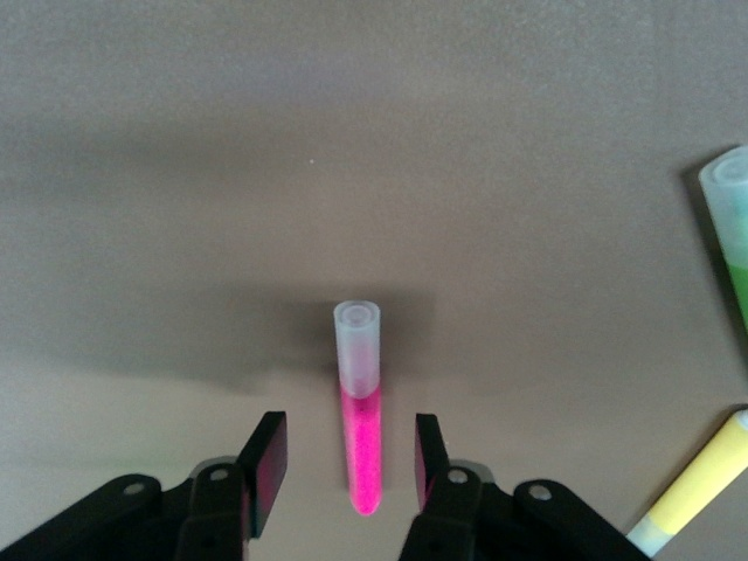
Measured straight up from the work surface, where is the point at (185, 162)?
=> Approximately 0.0 inches
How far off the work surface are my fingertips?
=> Approximately 1.1 inches
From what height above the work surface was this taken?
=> Approximately 4.7 inches
